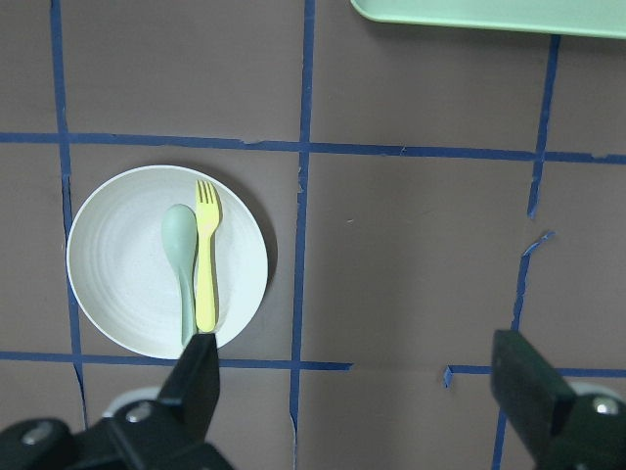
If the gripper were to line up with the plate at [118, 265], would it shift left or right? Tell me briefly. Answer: Hmm, left.
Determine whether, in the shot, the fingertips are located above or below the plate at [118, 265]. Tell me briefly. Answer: The fingertips appear below the plate at [118, 265] in the shot.
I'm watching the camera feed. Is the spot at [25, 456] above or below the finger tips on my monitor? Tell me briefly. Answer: The spot at [25, 456] appears below the finger tips in the picture.
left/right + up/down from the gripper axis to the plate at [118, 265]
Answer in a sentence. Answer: The gripper should go 22.9 cm to the left and 6.0 cm down.
